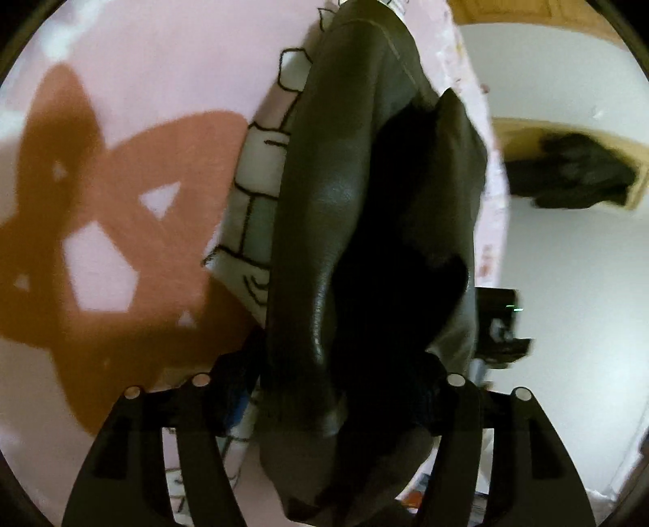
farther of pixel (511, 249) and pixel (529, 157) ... pixel (511, 249)
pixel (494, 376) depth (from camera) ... 5.2 feet
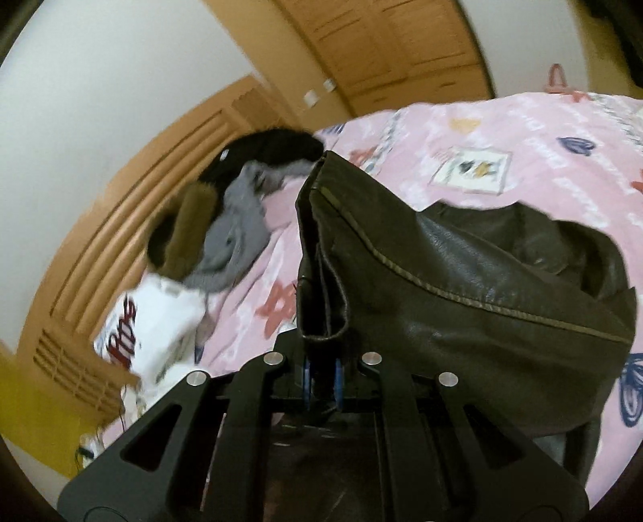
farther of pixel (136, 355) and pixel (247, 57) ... pixel (247, 57)
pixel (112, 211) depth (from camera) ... 2.2 feet
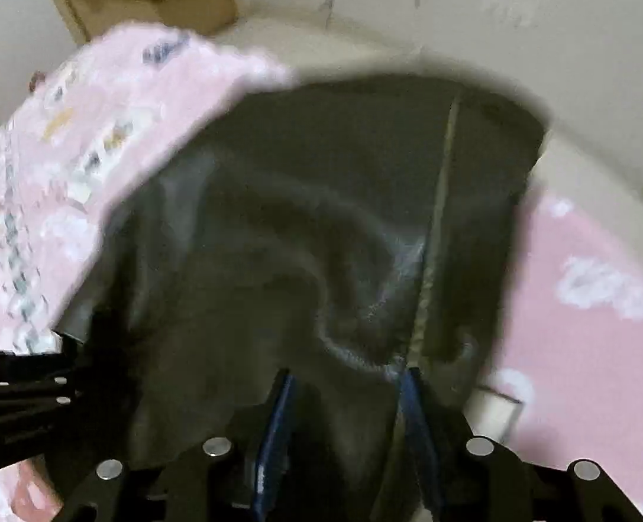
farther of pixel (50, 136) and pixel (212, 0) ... pixel (212, 0)
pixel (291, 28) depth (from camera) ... 5.3 feet
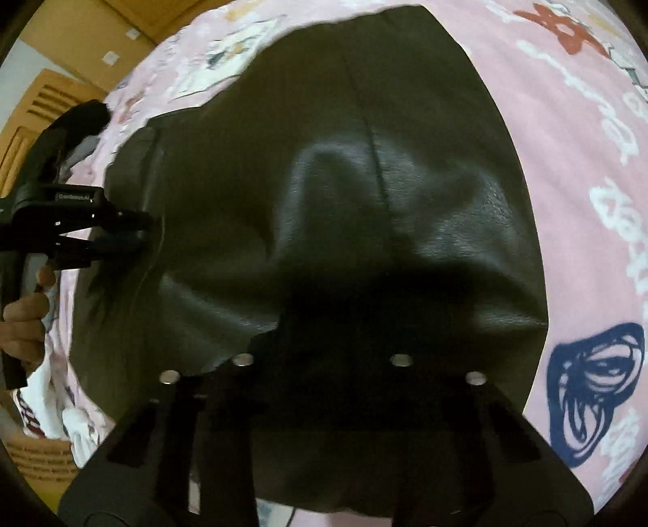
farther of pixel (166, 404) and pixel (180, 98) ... pixel (180, 98)
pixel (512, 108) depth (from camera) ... 0.4 feet
